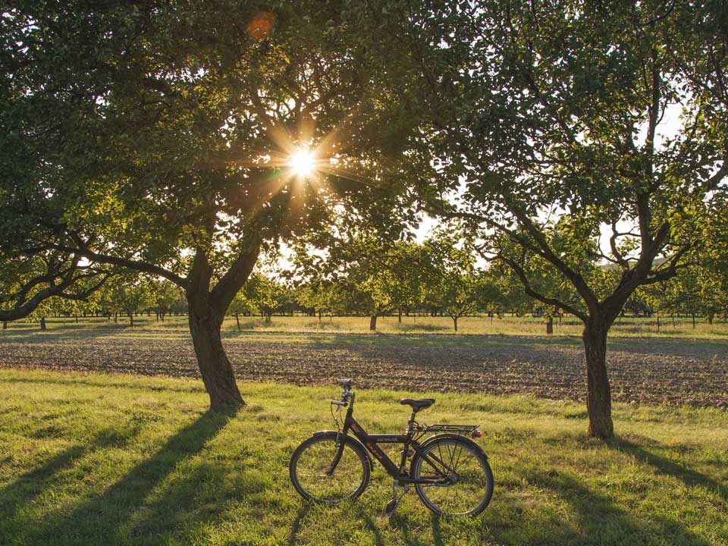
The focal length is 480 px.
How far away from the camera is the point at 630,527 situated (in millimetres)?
5617

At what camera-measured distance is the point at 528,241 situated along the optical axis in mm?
9865

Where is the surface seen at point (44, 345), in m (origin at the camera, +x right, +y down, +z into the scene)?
(-27.43, 6.22, 42.40)

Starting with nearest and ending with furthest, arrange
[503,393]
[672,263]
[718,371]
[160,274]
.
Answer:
1. [672,263]
2. [160,274]
3. [503,393]
4. [718,371]

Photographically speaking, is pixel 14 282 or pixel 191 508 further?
pixel 14 282

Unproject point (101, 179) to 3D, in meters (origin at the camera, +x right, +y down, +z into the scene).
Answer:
(-4.66, -1.66, 8.72)

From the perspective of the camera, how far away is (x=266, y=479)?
24.0 ft

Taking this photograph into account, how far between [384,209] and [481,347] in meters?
31.6

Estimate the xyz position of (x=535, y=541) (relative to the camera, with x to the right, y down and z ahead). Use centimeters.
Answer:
(192, 299, 533)

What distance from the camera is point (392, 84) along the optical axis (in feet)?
23.2

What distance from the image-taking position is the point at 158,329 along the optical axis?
69.1m

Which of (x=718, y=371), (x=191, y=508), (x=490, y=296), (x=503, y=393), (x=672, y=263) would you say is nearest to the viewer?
(x=191, y=508)

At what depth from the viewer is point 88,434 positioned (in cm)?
1047

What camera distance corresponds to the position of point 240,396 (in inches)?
545

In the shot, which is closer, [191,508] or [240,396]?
[191,508]

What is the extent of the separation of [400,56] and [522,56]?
177 cm

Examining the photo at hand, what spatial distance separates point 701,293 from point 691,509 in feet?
18.3

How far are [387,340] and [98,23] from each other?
135ft

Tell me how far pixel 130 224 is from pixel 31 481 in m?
4.89

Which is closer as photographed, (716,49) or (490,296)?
(716,49)

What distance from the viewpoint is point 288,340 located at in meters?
46.4

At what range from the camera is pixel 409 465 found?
6.36 meters

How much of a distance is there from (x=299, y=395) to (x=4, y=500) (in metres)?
10.8
